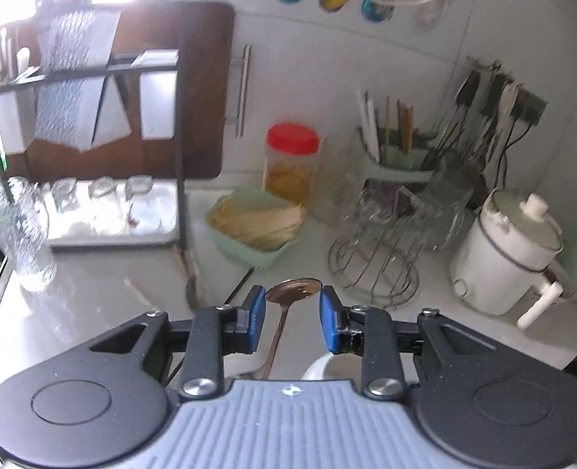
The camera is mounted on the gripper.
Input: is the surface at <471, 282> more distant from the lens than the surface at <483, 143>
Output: no
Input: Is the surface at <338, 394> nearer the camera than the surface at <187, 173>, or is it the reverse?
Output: the surface at <338, 394>
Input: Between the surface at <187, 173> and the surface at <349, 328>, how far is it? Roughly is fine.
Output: 0.46 metres
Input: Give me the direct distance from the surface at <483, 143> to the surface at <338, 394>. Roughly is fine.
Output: 0.69 metres
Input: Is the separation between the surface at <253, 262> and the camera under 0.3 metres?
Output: no
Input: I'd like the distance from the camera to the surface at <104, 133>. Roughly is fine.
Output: 0.36 metres
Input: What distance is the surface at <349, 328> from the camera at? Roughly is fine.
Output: 0.10 metres
